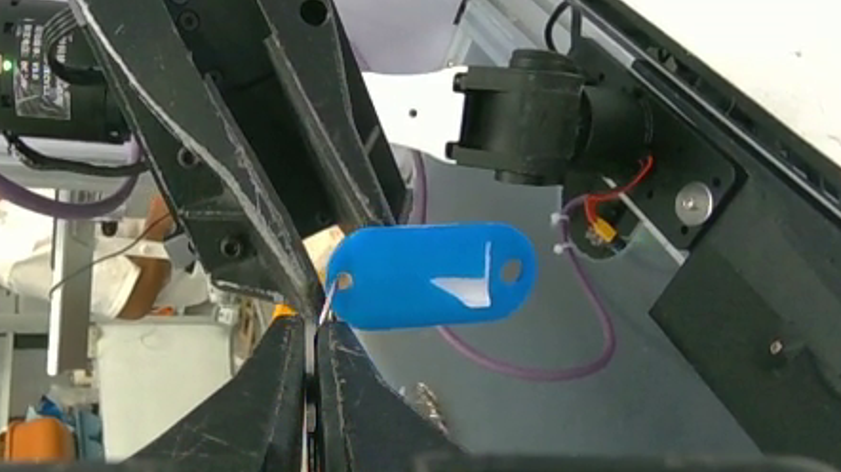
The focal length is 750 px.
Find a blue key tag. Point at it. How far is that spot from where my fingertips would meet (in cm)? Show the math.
Where the fingertips would meet: at (310, 327), depth ≈ 14.9 cm
Blue key tag: at (446, 273), depth ≈ 16.0 cm
Forward = object depth − fingertip depth = 16.0 − 14.9 = 1.1 cm
Right of the fingertips ≈ 2.9 cm
Down from the fingertips ≈ -1.0 cm
Straight-line distance = √(forward² + right² + down²) = √(1.1² + 2.9² + (-1.0)²) = 3.3 cm
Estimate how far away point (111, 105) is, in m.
0.29
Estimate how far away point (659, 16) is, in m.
0.54
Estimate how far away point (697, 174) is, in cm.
49.9
